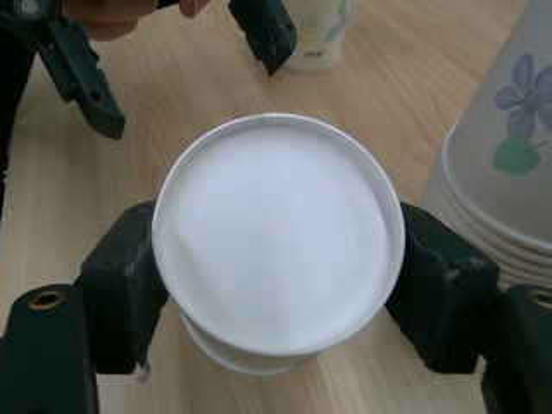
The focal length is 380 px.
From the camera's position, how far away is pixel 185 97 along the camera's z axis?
33.5 cm

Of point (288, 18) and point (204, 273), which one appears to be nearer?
point (204, 273)

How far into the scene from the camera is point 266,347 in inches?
2.82

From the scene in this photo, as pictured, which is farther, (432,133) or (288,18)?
(432,133)

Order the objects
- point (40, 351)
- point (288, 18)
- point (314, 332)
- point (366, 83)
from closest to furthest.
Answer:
point (40, 351), point (314, 332), point (288, 18), point (366, 83)

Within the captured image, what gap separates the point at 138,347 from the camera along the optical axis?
7.1 centimetres

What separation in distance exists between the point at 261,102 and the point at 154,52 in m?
0.151

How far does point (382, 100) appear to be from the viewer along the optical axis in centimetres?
30.8

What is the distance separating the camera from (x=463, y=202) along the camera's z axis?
0.441ft

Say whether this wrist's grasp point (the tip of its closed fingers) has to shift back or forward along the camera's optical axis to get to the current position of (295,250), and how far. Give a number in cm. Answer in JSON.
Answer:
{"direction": "back", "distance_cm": 3.5}

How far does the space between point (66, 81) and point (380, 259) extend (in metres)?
0.118

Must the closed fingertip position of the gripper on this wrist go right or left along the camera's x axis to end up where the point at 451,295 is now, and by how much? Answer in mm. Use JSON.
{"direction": "right", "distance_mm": 34}

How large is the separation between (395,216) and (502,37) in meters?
0.348

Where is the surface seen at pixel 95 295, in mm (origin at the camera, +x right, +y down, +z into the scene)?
(-33, 16, 65)

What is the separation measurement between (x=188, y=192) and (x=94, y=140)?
0.276 meters

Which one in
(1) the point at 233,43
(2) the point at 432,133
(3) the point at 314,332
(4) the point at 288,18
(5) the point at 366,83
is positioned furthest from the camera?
(1) the point at 233,43

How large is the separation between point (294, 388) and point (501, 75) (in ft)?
0.524

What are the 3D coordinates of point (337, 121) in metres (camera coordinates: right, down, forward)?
(0.047, -0.067, 0.299)

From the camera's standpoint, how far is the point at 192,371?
196 millimetres

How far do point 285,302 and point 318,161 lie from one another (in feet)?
0.101

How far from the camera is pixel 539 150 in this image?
10.5cm

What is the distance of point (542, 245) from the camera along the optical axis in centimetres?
12.5

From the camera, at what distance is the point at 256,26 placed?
170 mm

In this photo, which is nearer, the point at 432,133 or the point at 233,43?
the point at 432,133

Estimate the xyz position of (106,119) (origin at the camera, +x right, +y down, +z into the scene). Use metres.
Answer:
(-0.060, -0.031, 0.126)

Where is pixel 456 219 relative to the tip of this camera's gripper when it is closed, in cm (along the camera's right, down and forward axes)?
(6.7, -0.2, 2.9)

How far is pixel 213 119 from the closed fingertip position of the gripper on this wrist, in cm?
22.2
